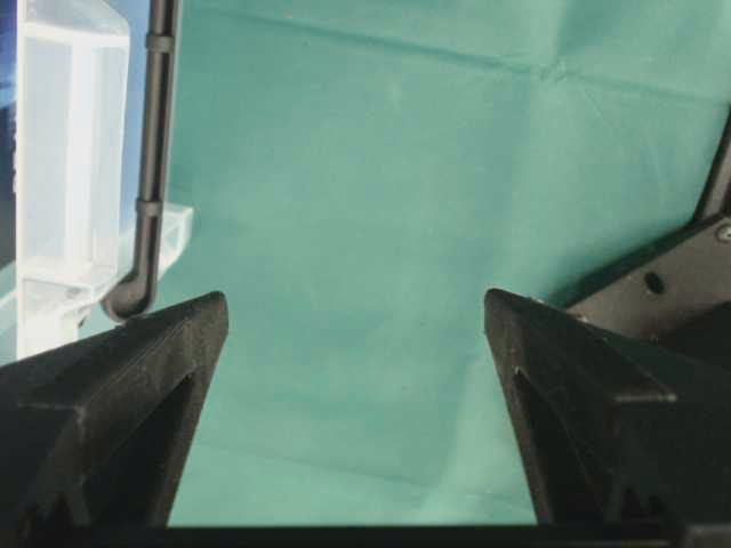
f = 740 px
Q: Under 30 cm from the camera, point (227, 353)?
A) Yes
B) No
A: B) No
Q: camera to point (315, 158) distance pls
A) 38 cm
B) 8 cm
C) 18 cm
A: A) 38 cm
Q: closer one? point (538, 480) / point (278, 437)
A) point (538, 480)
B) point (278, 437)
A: A) point (538, 480)
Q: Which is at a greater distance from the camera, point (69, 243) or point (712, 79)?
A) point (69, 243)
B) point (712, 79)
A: B) point (712, 79)
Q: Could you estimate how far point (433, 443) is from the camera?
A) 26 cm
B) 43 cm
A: B) 43 cm
